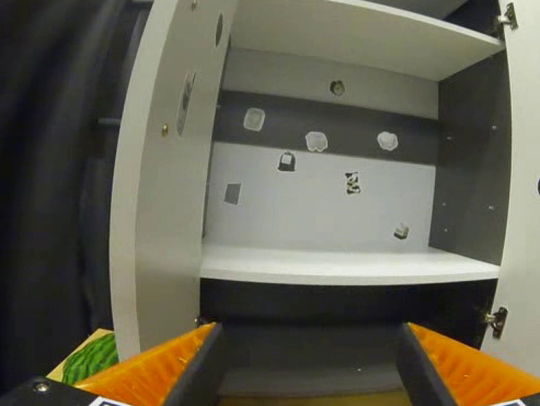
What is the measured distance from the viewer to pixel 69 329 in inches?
30.97

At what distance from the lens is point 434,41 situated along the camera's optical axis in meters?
0.509

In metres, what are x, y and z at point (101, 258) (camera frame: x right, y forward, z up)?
(-0.454, 0.855, -0.173)

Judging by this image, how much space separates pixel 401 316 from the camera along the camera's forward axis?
677 mm

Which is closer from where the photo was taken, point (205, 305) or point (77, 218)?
point (205, 305)

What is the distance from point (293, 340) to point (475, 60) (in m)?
0.686

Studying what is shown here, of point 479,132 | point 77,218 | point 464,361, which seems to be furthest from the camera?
point 77,218

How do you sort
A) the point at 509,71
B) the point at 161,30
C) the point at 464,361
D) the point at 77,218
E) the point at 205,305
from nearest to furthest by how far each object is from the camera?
the point at 464,361, the point at 161,30, the point at 509,71, the point at 205,305, the point at 77,218

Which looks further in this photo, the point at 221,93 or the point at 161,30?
the point at 221,93

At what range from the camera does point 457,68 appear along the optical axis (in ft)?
1.964

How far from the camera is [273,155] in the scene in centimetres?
68.0

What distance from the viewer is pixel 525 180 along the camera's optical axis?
1.326 ft

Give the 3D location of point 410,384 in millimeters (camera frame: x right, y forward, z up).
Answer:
(52, 113, -83)

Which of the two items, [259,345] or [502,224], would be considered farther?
[259,345]

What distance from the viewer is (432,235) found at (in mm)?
698

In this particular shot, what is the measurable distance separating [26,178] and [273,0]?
663 mm

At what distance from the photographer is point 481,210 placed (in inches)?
20.68

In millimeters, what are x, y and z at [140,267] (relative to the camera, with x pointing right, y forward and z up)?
(-64, 163, -36)

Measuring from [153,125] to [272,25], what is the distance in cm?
49.8

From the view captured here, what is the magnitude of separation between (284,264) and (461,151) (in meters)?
0.429

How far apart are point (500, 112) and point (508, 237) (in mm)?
241

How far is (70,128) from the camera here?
0.788 meters

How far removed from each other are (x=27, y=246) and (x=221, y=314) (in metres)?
0.482
